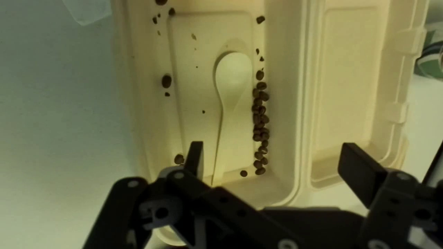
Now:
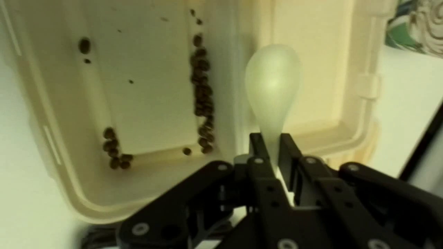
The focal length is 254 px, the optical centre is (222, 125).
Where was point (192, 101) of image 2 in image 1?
[251, 128]
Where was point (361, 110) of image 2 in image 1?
[391, 133]
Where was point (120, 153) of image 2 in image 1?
hidden
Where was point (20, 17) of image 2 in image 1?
[133, 60]
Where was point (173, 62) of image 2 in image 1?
[239, 94]
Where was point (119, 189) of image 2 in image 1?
hidden
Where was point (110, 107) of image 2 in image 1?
[182, 135]
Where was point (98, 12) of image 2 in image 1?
[184, 53]
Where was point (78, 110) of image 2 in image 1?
[156, 138]
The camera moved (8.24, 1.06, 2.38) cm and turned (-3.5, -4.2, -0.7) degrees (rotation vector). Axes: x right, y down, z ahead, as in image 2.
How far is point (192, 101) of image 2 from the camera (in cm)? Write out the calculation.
Same point in image 1: (251, 128)
Lens distortion: small
Corrected for the turn = (251, 128) rotated by (3.5, 4.2, 0.7) degrees = (270, 113)
Shift in x = 270 − 192 = 78 px
Pixels from centre = 270 − 222 = 48 px
Depth = (focal length × move right − pixels from centre × move ahead) ÷ shift = (254 × 8.24 − 48 × 2.38) ÷ 78 = (2092.96 − 114.24) ÷ 78 = 1978.72 ÷ 78 = 25.4 cm
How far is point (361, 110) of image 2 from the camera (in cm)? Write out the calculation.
Same point in image 1: (391, 133)
Lens distortion: small
Corrected for the turn = (391, 133) rotated by (3.5, 4.2, 0.7) degrees = (419, 120)
Shift in x = 419 − 361 = 58 px
Pixels from centre = 419 − 222 = 197 px
Depth = (focal length × move right − pixels from centre × move ahead) ÷ shift = (254 × 8.24 − 197 × 2.38) ÷ 58 = (2092.96 − 468.86) ÷ 58 = 1624.1 ÷ 58 = 28.0 cm
